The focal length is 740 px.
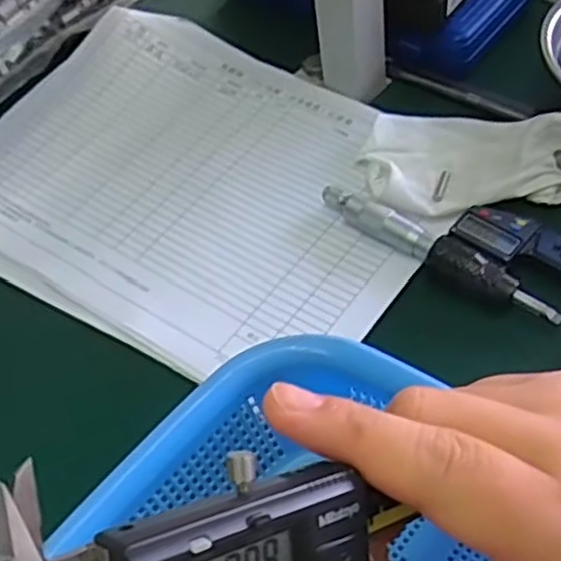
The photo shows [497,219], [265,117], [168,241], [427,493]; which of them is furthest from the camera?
[265,117]

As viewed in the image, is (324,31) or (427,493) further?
(324,31)

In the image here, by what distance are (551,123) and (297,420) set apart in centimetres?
31.8

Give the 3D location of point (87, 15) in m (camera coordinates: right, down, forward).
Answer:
(-0.130, -0.179, 0.565)

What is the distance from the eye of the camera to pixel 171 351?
402 mm

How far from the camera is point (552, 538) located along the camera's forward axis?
153mm

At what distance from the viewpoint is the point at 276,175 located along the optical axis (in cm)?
47.0

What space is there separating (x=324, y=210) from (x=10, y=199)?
0.192 meters

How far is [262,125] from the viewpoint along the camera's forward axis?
498 millimetres

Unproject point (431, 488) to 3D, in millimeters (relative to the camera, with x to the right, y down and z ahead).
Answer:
(33, 46, 159)

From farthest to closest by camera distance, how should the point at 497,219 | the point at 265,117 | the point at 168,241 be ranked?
the point at 265,117, the point at 168,241, the point at 497,219

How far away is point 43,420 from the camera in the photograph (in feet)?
1.831

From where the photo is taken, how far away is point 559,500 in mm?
157

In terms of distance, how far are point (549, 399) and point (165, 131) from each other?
374 millimetres

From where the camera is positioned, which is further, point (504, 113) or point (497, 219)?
point (504, 113)

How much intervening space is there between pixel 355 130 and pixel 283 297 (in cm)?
13.1

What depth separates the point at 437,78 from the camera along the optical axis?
0.496m

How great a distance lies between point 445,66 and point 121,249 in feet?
0.768

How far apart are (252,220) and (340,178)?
5.8 cm

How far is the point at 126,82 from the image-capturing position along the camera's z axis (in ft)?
1.742

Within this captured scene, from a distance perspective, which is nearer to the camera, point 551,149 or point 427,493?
point 427,493

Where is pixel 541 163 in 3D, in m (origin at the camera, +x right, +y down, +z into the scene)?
(0.151, -0.067, 0.427)

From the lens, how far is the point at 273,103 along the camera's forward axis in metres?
0.508
